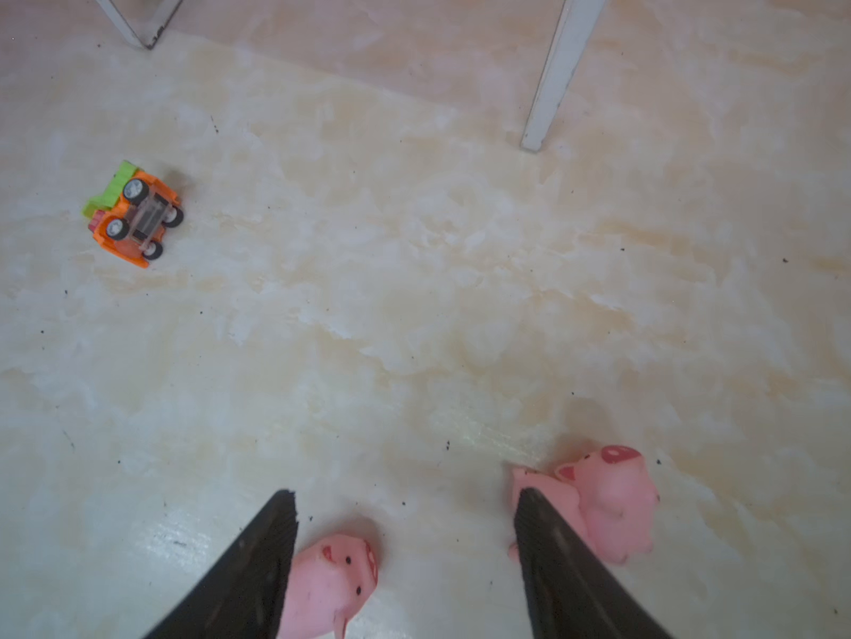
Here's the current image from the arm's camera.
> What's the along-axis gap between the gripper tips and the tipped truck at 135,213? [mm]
139 mm in the pointing direction.
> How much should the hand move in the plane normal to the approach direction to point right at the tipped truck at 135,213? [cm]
Shift 14.8 cm left and 4.0 cm up.
